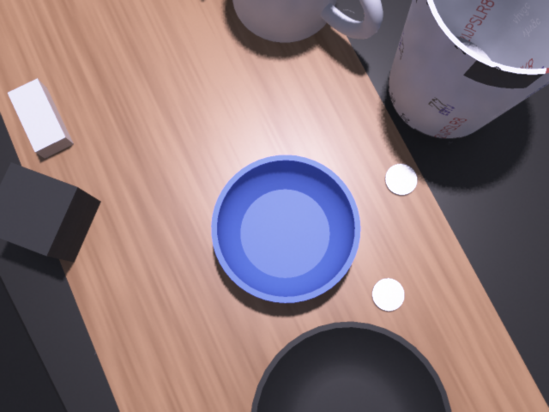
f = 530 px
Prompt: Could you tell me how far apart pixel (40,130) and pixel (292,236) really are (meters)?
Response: approximately 0.162 metres

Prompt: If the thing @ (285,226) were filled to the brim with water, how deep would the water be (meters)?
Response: approximately 0.024 metres

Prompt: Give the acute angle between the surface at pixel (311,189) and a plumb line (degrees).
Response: approximately 43 deg

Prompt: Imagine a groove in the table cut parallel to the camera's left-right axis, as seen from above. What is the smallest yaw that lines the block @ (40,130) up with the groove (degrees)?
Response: approximately 62 deg

